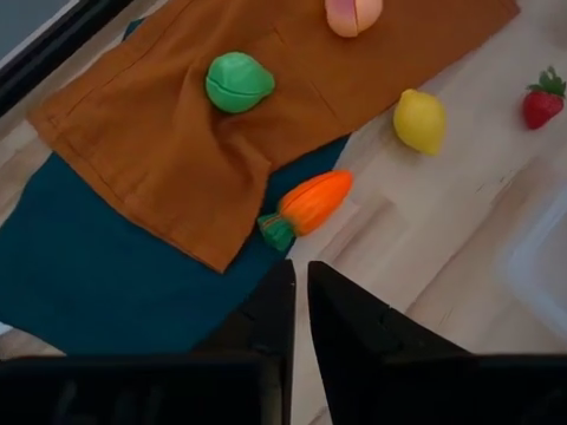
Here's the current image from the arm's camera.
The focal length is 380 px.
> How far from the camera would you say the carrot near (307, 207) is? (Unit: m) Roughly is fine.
Approx. 0.31 m
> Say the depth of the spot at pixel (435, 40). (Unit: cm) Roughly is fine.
Approx. 39 cm
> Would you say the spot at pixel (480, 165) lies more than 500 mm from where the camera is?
No
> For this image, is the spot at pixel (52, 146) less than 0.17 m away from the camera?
No
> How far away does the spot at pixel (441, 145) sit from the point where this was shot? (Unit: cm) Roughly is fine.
Approx. 38 cm
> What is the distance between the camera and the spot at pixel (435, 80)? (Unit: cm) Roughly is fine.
Approx. 39 cm
